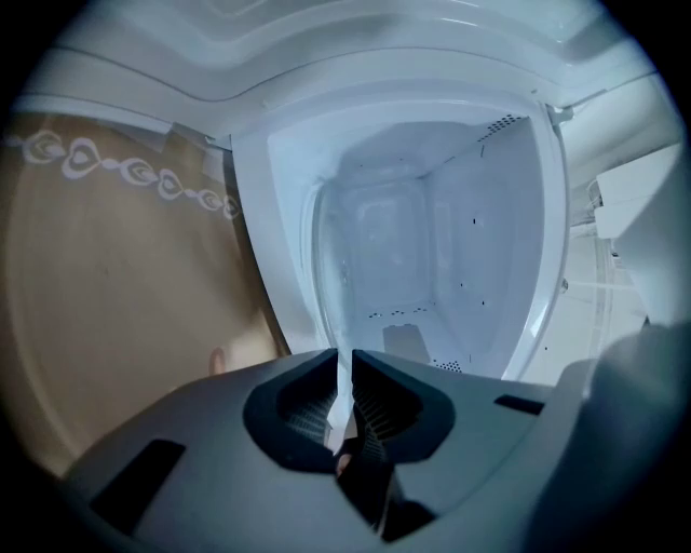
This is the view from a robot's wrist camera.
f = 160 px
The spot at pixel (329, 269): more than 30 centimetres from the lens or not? No
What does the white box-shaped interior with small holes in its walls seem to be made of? Smooth white plastic
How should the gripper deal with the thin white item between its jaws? Keep a gentle but steady hold on it so it doesn't slip out or get crushed.
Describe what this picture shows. A wide-angle view over a gripper holding a thin white item, facing an open, empty white compartment with small holes in its walls, next to a brown surface with a pale looping pattern.
